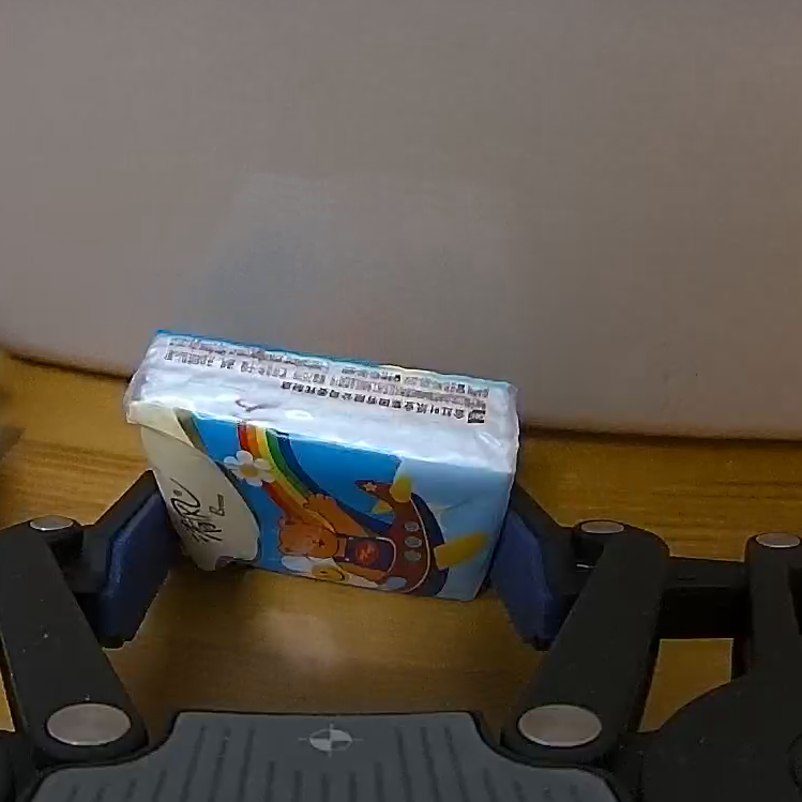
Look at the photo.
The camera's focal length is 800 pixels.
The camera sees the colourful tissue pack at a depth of 115 mm.
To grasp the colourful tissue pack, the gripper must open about 56 mm.
